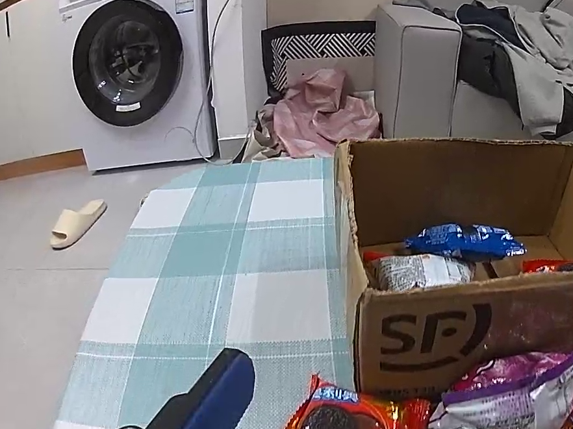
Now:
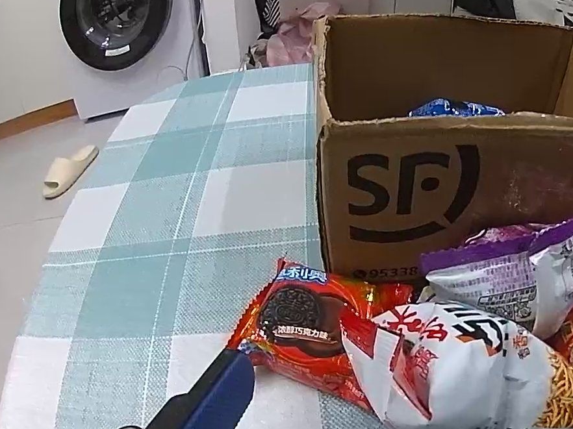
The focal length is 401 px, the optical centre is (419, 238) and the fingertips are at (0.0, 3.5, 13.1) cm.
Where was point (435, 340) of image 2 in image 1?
out of view
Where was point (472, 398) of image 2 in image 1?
out of view
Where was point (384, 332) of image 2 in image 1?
out of view
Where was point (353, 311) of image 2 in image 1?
out of view
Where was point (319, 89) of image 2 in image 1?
[351, 237]
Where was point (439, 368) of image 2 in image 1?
out of view
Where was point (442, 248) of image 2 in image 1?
[459, 383]
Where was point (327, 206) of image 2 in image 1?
[362, 348]
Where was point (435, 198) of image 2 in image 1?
[453, 340]
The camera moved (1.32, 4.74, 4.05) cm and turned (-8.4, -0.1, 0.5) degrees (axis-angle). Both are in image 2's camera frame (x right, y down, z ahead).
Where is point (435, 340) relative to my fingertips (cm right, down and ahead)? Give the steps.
In image 1: out of view, so can't triangulate
Depth by eye ≈ 14.2 cm
Right of the camera = (x - centre x) × depth / focal length = (435 - 419) × 14.2 / 401 = 0.6 cm
Down from the camera = (y - centre y) × depth / focal length = (340 - 238) × 14.2 / 401 = 3.6 cm
From the fingertips = (right, down, depth) - fingertips = (0.6, 3.6, 14.2) - (0.0, 3.5, 13.1) = (0.6, 0.1, 1.1) cm
Between the fingers? maybe
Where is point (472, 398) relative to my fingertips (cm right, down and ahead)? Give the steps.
In image 1: out of view, so can't triangulate
Depth by eye ≈ 13.1 cm
Right of the camera ≈ 1.8 cm
Down from the camera ≈ 5.6 cm
From the fingertips = (right, down, depth) - fingertips = (1.8, 5.6, 13.1) - (0.0, 3.5, 13.1) = (1.8, 2.1, 0.0) cm
Between the fingers? no
